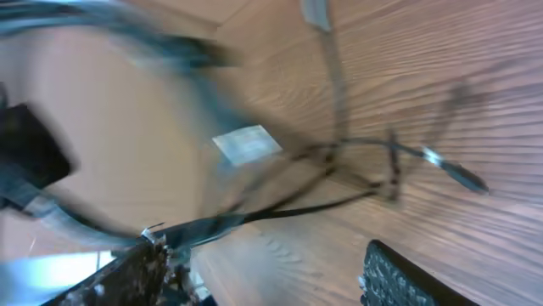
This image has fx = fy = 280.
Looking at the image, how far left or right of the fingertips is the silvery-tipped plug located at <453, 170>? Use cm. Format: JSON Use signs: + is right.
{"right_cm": 17.5}
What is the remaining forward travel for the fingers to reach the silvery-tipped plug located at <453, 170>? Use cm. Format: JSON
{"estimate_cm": 16.0}
